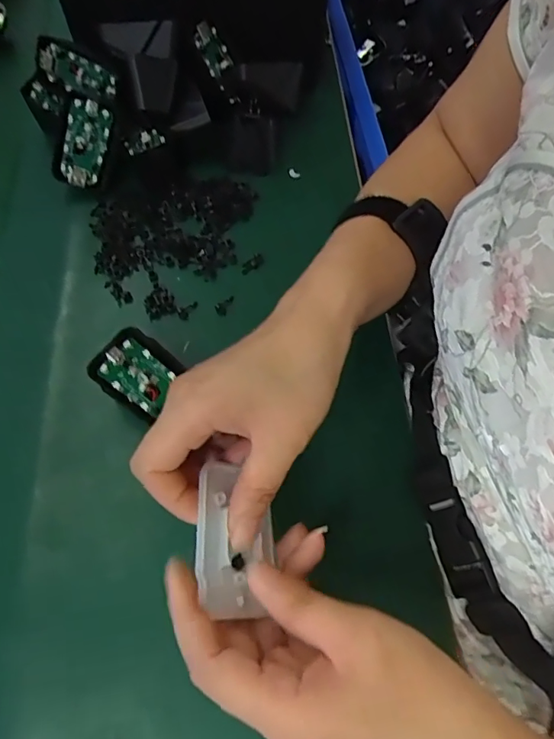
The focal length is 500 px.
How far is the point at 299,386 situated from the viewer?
22.6cm

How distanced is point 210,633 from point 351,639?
56 mm

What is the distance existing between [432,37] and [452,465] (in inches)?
26.64

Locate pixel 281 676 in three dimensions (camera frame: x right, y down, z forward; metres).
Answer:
(0.002, 0.118, 0.191)

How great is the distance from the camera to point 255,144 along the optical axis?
0.432 metres

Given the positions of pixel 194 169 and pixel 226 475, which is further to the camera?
pixel 194 169

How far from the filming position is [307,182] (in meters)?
0.447

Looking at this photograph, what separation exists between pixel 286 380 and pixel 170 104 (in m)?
0.300

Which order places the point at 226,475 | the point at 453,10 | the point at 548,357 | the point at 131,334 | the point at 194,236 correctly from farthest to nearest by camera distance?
the point at 453,10 → the point at 194,236 → the point at 131,334 → the point at 226,475 → the point at 548,357

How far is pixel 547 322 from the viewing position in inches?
6.45

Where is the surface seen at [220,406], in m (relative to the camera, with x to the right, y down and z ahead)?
(-0.024, 0.016, 0.215)

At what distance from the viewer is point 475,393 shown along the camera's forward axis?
20.7cm

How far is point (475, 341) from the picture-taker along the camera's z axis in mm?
202

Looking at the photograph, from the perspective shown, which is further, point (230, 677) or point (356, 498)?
point (356, 498)

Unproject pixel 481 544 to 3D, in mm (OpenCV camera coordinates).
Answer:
(111, 95, 271)

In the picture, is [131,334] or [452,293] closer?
[452,293]

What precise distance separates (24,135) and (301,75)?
252mm

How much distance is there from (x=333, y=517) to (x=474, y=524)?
88mm

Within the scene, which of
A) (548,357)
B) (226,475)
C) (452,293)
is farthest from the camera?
(226,475)

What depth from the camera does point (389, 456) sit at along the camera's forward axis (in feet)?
1.048

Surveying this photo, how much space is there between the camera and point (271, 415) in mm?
222

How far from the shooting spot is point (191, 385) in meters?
0.222

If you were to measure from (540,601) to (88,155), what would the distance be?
435mm
